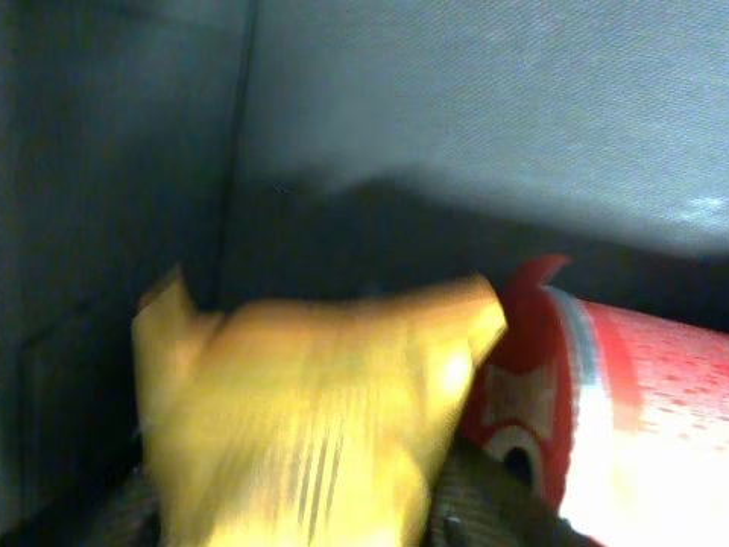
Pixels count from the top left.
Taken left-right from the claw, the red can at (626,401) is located 5.1cm to the right.
